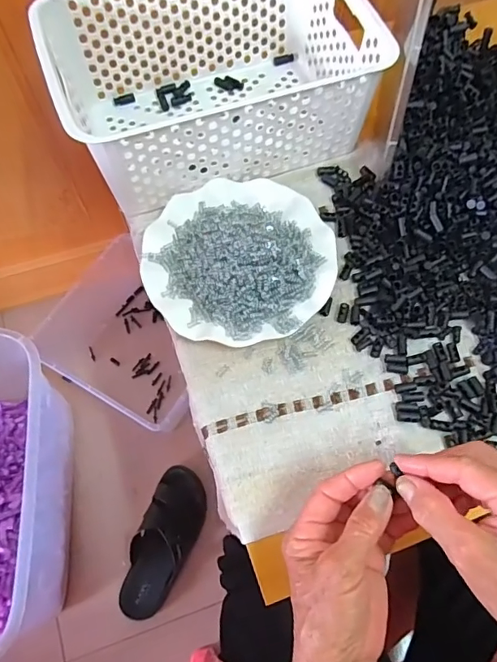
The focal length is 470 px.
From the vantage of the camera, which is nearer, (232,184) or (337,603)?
(337,603)

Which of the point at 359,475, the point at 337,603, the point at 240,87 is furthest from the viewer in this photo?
the point at 240,87

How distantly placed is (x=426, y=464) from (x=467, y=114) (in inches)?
15.00

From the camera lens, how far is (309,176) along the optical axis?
0.53 m

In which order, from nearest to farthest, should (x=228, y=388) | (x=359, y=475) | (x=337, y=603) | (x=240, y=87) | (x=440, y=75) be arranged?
(x=337, y=603), (x=359, y=475), (x=228, y=388), (x=440, y=75), (x=240, y=87)

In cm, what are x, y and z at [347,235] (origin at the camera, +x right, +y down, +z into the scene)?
(10.2, -9.7, 49.3)

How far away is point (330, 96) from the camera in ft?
1.50

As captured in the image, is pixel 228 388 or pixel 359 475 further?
pixel 228 388

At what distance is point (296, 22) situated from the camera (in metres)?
0.58

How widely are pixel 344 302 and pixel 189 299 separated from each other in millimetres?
150

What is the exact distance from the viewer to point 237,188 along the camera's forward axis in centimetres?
50.4

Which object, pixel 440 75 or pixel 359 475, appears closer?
pixel 359 475

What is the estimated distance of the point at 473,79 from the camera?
0.51m

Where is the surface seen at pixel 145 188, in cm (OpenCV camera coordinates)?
(-10.0, -13.8, 47.7)

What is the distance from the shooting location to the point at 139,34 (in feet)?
1.77

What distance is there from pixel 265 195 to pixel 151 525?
0.58 meters

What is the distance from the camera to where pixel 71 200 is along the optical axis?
830 mm

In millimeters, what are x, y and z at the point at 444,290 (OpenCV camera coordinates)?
(193, -39, 462)

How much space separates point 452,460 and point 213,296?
0.25m

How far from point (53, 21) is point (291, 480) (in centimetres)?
50.3

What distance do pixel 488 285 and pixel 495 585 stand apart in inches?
11.44

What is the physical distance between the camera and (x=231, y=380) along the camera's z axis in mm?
428

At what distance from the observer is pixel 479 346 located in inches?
17.25
